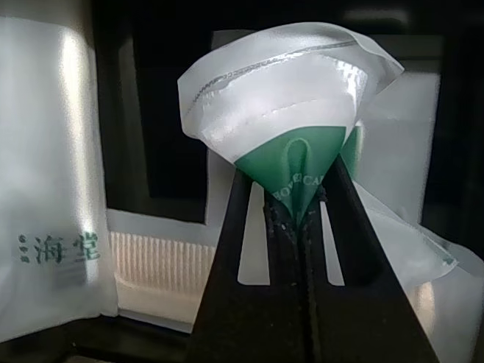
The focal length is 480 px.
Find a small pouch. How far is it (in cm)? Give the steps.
Location: (283, 104)
Edges: (234, 164), (344, 28)
Size in pixels = sqrt((344 - 234)**2 + (164 - 28)**2) = 175 px
Physical size ~ 4.3 cm
Distance from the camera = focal length * physical size / size in pixels = 480 * 4.3 / 175 = 11.8 cm
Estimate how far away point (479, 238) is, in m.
0.13
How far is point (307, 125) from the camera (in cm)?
11.3
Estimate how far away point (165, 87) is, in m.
0.15
